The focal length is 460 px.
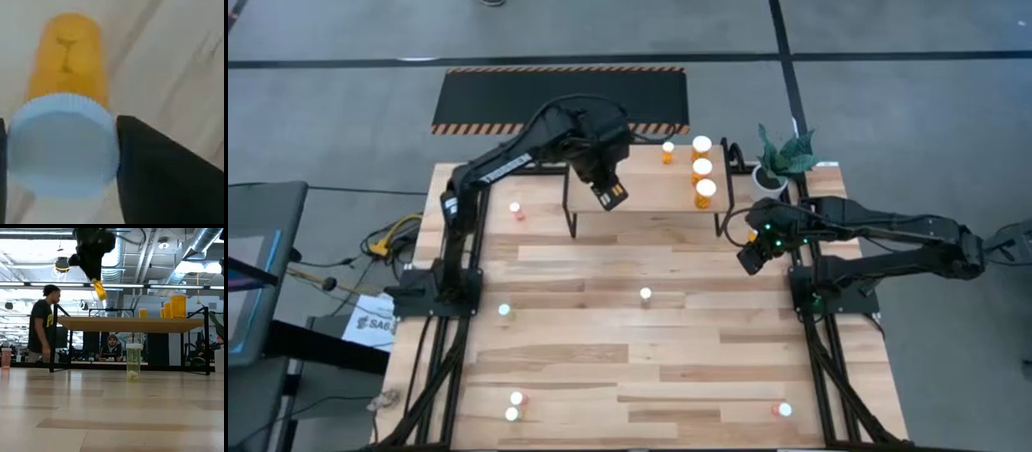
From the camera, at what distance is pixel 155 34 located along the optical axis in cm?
36.1

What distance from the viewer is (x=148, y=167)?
8.5 centimetres

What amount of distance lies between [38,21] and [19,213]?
207 millimetres

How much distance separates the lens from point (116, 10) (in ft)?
0.677

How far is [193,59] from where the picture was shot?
1.208 ft

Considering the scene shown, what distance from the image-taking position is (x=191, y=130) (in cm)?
37.6

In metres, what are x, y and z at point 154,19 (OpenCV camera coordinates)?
(0.031, -0.072, 0.359)

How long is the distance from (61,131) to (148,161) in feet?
0.067

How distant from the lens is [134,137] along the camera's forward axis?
97 millimetres

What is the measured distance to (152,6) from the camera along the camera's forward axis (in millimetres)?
357

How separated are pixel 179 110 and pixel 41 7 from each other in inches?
7.67

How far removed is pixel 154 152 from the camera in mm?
89

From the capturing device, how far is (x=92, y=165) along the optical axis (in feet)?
0.327

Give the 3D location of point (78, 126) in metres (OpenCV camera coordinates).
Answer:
(-0.007, 0.003, 0.096)

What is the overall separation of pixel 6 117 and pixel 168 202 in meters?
0.140

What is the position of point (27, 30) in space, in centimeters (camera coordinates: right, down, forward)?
(-3.8, -3.7, 20.1)

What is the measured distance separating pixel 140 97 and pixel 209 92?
0.053 metres
